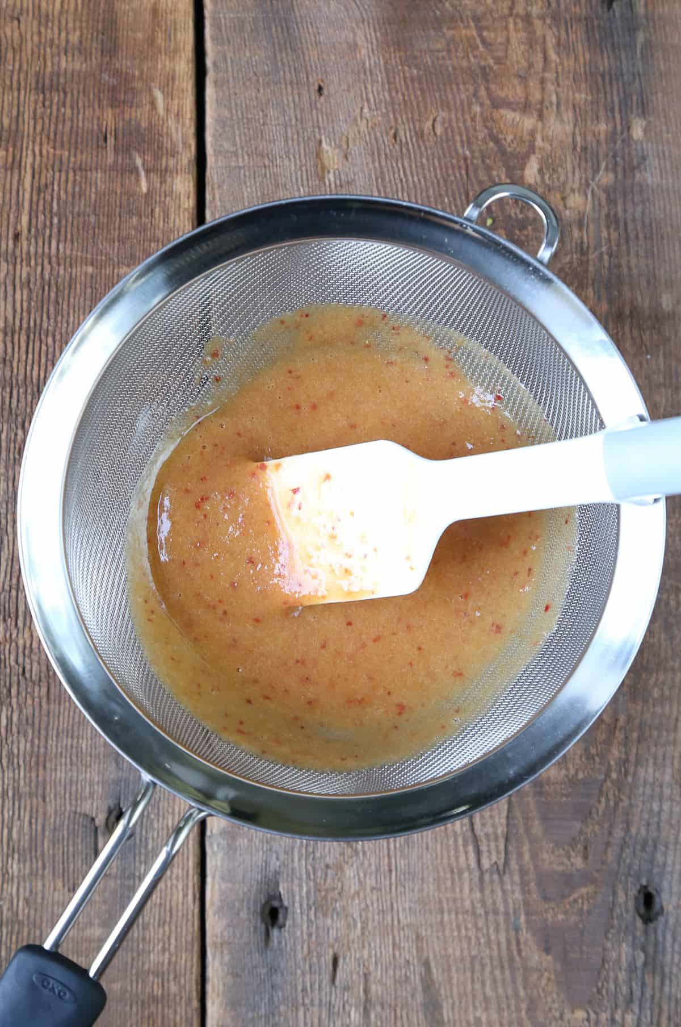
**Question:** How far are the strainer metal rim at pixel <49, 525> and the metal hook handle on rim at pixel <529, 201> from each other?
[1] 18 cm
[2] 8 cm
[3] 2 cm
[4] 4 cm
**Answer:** 1

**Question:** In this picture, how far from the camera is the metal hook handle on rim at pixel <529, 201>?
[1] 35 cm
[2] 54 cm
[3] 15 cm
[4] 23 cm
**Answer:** 1

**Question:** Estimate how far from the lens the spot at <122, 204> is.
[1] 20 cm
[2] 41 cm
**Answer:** 2

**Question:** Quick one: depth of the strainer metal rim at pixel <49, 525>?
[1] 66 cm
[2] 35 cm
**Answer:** 2

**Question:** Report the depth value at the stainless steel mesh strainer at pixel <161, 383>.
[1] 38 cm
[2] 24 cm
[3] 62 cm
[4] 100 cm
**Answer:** 1

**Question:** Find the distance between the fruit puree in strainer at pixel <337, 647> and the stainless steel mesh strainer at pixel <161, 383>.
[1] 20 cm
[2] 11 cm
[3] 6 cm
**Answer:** 2

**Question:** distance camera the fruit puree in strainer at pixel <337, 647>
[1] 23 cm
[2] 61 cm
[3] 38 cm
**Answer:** 3

